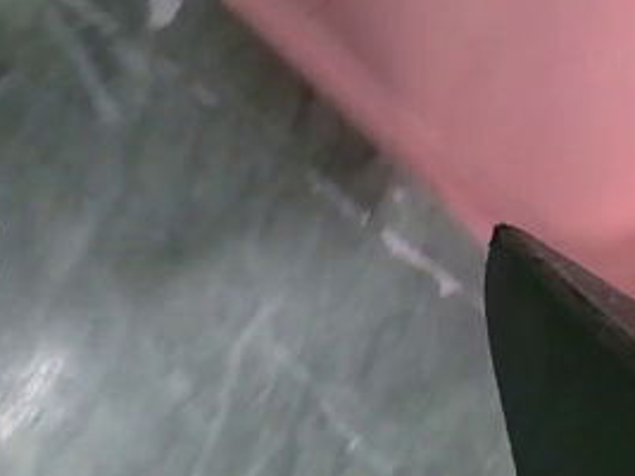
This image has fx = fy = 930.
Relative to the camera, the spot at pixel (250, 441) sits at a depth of 8.0 in.
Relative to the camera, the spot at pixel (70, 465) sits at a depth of 7.6 in.
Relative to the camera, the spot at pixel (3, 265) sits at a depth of 6.9 in.
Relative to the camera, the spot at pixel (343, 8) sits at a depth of 6.9 in.
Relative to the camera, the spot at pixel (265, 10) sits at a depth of 6.7 in.
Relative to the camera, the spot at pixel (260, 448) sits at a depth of 8.1 in.
